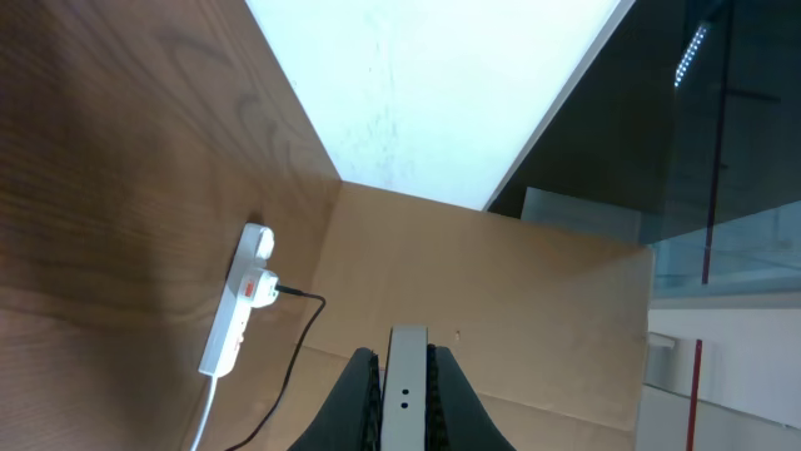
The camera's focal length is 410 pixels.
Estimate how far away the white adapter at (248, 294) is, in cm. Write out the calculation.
Physical span ~ 20.4 cm
Edges: (222, 376), (270, 230)
Apparent span = sqrt((270 - 222)**2 + (376 - 230)**2) = 154 px
Distance = focal length * physical span / apparent span = 410 * 20.4 / 154 = 54.3 cm
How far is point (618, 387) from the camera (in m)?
0.868
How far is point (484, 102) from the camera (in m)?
0.524
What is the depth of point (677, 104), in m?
0.635
